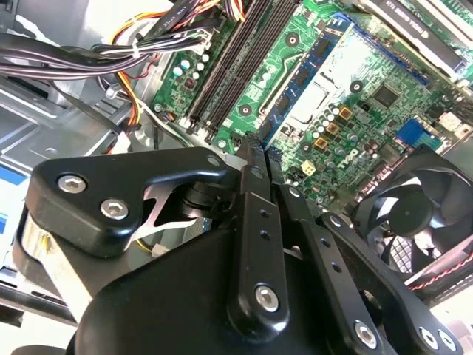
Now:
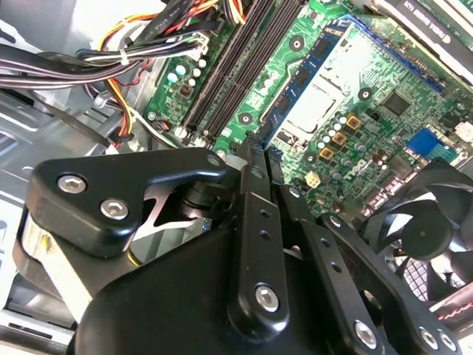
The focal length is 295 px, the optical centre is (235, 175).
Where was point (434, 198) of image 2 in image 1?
[419, 182]
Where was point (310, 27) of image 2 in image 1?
[305, 25]
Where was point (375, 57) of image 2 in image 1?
[365, 52]
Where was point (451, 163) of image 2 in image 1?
[436, 150]
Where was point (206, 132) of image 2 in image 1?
[209, 123]
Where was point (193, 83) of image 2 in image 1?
[196, 77]
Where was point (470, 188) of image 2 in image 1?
[452, 171]
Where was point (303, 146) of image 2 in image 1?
[299, 135]
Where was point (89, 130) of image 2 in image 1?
[103, 118]
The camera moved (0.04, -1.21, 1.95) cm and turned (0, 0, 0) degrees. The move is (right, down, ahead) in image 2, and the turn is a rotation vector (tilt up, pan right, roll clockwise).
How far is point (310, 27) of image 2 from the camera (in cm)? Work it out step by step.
Same point in image 1: (305, 25)
Lens distortion: small
With the camera's turn undone = (305, 25) rotated by (0, 0, 0) degrees = (305, 25)
Parallax in x = 305 - 310 = -5 px, too small to triangulate
Depth by eye ~ 22.4 cm
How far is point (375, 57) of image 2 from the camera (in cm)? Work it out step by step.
Same point in image 1: (365, 52)
Lens distortion: small
With the camera's turn undone = (365, 52) rotated by (0, 0, 0) degrees = (365, 52)
Parallax in x = 365 - 375 = -10 px
Pixels from centre = 365 - 235 = 130 px
Depth = (focal length * move right - pixels from centre * move ahead) / parallax = (295 * 0.04 - 130 * 1.95) / (-10) = (11.8 - 253.5) / (-10) = -241.7 / (-10) = 24.2 cm
